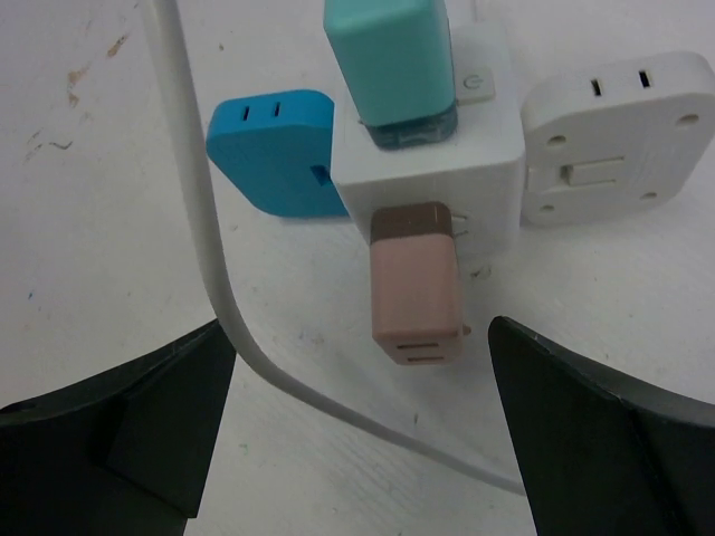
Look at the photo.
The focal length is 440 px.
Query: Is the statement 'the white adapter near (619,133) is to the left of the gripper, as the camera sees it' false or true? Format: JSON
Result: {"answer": "false"}
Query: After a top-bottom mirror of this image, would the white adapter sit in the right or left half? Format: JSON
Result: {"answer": "right"}
